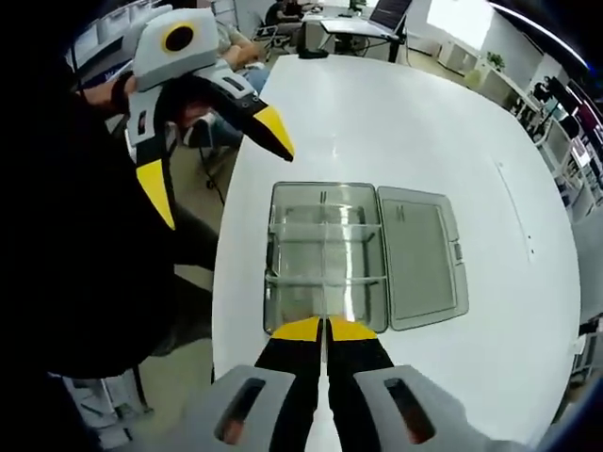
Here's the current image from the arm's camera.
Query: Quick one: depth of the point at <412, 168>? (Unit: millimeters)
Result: About 296 mm
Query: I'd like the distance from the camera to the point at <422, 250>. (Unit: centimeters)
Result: About 22 cm
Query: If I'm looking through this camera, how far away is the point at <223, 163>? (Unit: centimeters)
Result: About 121 cm
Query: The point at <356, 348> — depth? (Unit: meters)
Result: About 0.07 m
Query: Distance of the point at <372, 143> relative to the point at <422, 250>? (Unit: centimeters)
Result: About 20 cm
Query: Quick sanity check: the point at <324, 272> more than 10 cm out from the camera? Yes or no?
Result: Yes
